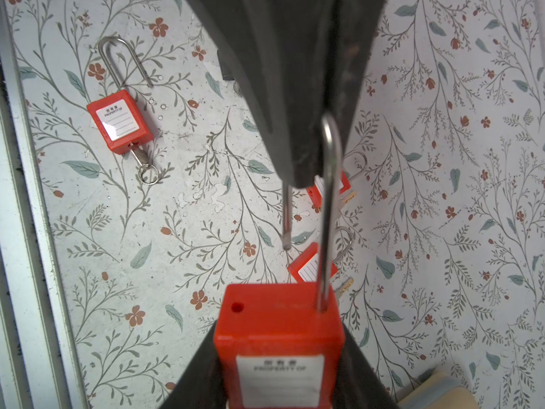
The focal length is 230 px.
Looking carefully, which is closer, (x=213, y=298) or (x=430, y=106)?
(x=213, y=298)

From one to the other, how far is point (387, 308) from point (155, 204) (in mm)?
307

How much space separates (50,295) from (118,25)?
10.37 inches

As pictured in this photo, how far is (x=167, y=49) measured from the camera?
10.04 inches

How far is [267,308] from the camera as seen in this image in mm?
75

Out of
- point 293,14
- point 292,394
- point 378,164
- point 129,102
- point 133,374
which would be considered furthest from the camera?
point 378,164

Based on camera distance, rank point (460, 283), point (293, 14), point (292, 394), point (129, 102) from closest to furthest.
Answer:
point (293, 14), point (292, 394), point (129, 102), point (460, 283)

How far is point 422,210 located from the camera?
0.32 metres

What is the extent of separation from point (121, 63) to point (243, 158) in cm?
15.4

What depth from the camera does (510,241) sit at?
1.137 ft

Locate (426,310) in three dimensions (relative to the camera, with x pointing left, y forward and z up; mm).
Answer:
(-211, 318, -135)

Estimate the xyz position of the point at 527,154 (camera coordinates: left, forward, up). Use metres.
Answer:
(-0.402, 0.354, 0.073)

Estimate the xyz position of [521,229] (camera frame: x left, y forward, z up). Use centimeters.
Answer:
(-38.6, 35.1, -3.7)

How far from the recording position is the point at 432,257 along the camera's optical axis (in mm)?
319

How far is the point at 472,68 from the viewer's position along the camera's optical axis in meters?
0.33

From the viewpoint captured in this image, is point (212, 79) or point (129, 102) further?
point (212, 79)

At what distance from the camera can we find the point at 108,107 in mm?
226

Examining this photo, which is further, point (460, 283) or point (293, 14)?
point (460, 283)

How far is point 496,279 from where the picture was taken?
34.2cm

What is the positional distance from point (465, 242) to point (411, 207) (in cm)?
10.3

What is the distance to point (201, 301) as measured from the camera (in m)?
0.26

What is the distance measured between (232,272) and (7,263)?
0.21 meters

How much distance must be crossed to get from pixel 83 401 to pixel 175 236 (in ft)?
0.56
